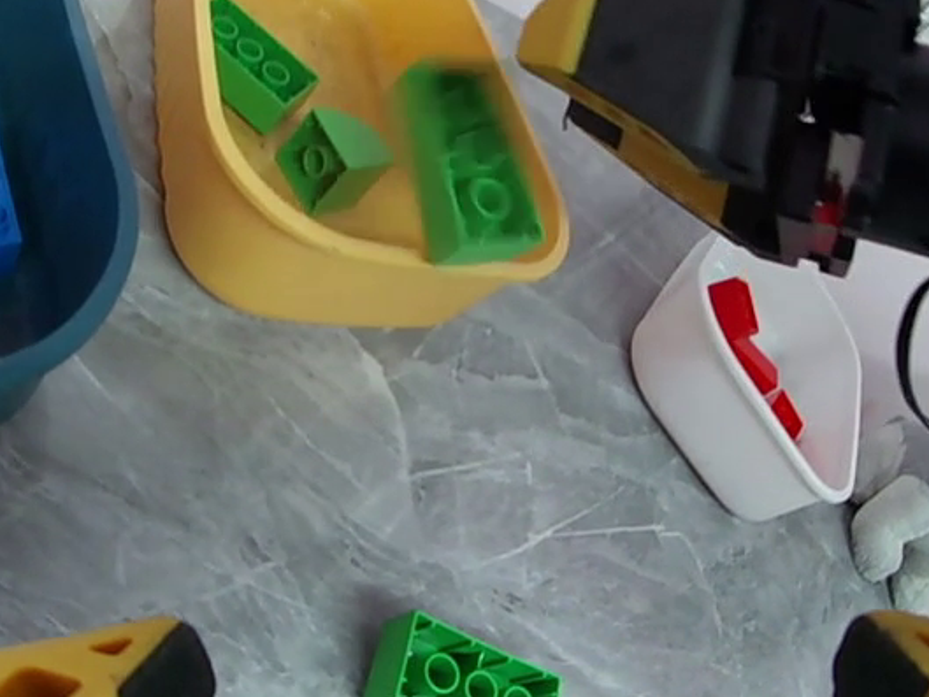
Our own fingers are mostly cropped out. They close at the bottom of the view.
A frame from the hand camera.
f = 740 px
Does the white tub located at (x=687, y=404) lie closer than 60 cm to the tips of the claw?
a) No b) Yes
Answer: b)
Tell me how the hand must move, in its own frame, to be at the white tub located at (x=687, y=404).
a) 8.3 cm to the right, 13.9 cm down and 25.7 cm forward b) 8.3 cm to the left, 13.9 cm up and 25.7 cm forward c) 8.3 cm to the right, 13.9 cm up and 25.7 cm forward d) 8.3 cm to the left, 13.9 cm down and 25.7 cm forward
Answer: a)
